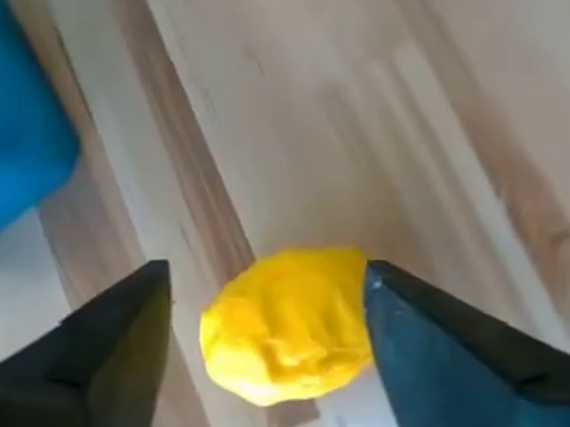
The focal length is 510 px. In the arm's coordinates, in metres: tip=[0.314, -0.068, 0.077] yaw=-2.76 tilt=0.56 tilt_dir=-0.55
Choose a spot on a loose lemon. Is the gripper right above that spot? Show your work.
Loose lemon: pixel (288, 323)
Where the gripper would land: (314, 274)
Gap right in the image ≈ -0.007 m
Gap up in the image ≈ -0.014 m
Image right, in the arm's axes = (cos(yaw), sin(yaw)) = (cos(-2.76), sin(-2.76)) = (-0.928, -0.372)
Image up, in the arm's axes = (-sin(yaw), cos(yaw)) = (0.372, -0.928)
Move = gap right × image right + gap up × image up = -0.007 × (-0.928, -0.372) + (-0.014) × (0.372, -0.928) = (0.001, 0.016) m
Goal = tip + move = (0.314, -0.068) + (0.001, 0.016) = (0.315, -0.052) m
Length of the move = √(0.001² + 0.016²) = 0.016 m
Lined up (within 0.02 m)? 0.016 < 0.02, so yes
